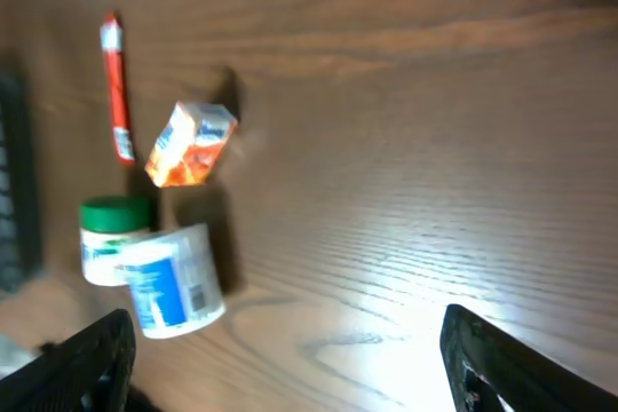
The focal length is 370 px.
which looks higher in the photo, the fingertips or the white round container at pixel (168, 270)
the white round container at pixel (168, 270)
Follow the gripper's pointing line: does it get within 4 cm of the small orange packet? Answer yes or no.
no
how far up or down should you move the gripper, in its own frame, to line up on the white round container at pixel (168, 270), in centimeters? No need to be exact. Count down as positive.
10
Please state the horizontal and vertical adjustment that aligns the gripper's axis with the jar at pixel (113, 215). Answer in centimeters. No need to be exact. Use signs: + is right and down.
(-17, 9)
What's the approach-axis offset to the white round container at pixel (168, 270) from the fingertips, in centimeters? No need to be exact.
18
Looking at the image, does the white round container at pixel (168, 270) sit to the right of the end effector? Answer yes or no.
no
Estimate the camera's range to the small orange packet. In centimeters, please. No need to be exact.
28
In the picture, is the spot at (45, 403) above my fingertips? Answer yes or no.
no
